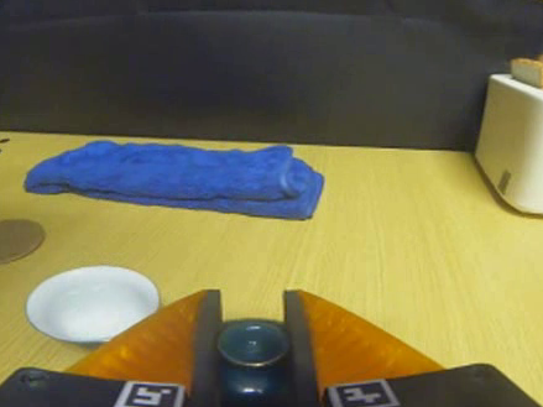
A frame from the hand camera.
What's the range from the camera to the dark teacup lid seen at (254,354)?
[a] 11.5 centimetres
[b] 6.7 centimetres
a
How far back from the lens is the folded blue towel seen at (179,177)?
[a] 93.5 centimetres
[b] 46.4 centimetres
b
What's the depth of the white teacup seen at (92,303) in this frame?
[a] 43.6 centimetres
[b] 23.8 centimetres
b
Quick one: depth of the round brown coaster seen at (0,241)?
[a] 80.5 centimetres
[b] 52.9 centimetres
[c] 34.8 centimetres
c
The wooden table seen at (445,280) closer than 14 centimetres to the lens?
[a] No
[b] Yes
a
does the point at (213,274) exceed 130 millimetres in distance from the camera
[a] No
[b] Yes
b
